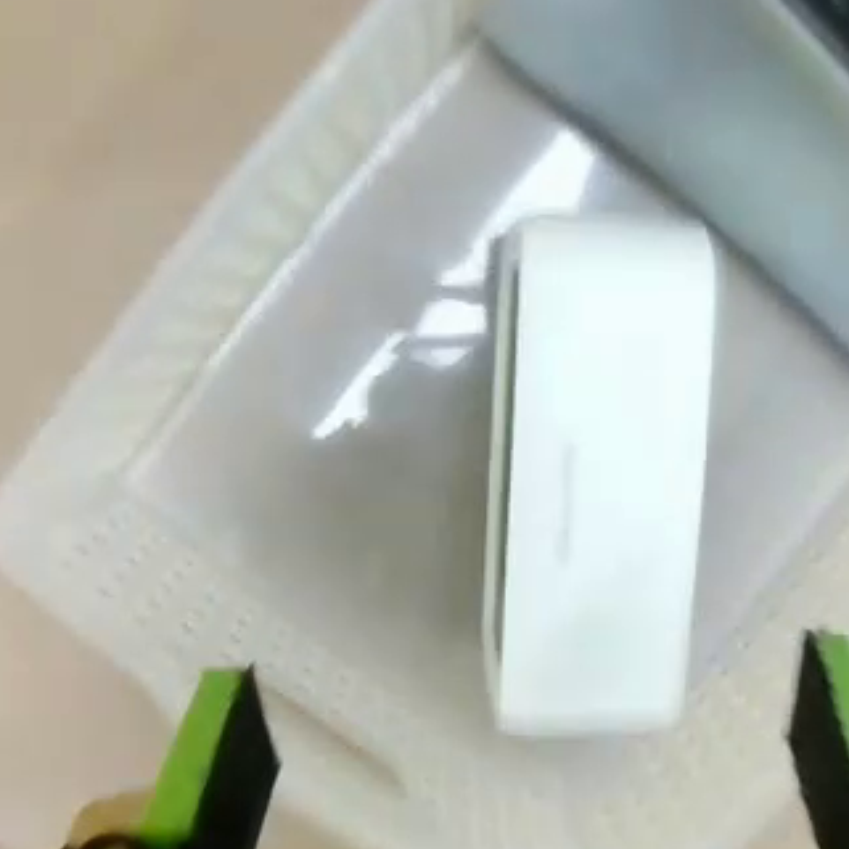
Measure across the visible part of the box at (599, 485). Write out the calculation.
Physical span ≈ 13.9 cm
Edge pixels: (595, 734), (604, 216)
Apparent span = √((604 - 595)² + (734 - 216)²) = 518 px
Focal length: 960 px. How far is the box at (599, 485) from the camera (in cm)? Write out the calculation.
Depth = focal length × physical span / apparent span = 960 × 13.9 / 518 = 25.8 cm
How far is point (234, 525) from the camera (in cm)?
29.8
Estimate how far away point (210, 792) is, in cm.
10.7
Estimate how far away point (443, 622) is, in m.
0.30
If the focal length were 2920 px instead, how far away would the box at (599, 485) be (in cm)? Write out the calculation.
Depth = focal length × physical span / apparent span = 2920 × 13.9 / 518 = 78.4 cm
